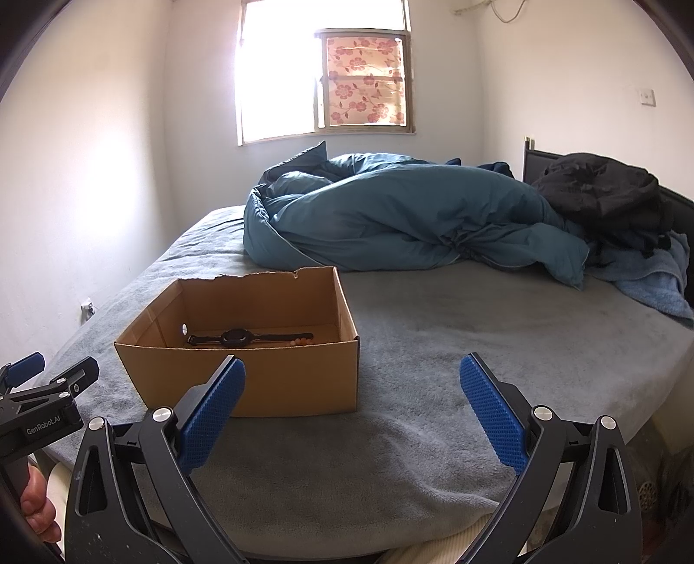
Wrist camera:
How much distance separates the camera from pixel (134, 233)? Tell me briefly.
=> Maybe 1.36 metres.
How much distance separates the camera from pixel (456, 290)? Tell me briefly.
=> Maybe 0.61 metres.
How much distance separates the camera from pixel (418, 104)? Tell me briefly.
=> Maybe 1.75 metres.
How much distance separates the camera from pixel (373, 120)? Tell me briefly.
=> Maybe 1.85 metres.
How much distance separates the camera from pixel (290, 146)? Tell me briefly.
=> Maybe 1.82 metres.
